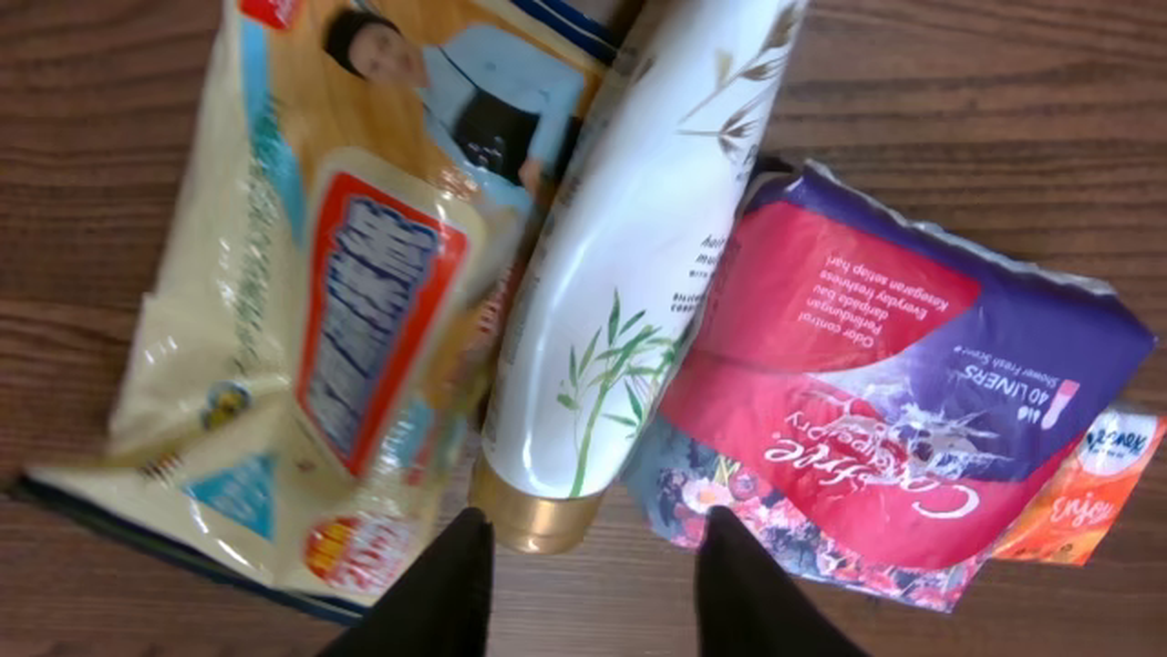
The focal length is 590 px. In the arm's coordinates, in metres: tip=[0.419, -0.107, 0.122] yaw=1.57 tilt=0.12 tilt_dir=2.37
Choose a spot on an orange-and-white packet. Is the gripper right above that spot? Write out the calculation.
Orange-and-white packet: at (1054, 535)
Going straight down, the gripper lands at: (558, 345)
Offset right in the image ≈ 0.200 m
Offset up in the image ≈ -0.094 m
Image right, in the arm's axes = (cos(yaw), sin(yaw)) = (cos(1.57), sin(1.57)) = (0.001, 1.000)
Image up, in the arm's axes = (-sin(yaw), cos(yaw)) = (-1.000, 0.001)
Move = offset right * image right + offset up * image up = 0.200 * (0.001, 1.000) + (-0.094) * (-1.000, 0.001) = (0.094, 0.200) m
New position = tip + move = (0.419, -0.107) + (0.094, 0.200) = (0.513, 0.093) m
Distance to move = sqrt(0.094^2 + 0.200^2) = 0.221 m
Lined up (within 0.02 m)? 0.221 >= 0.02, so no
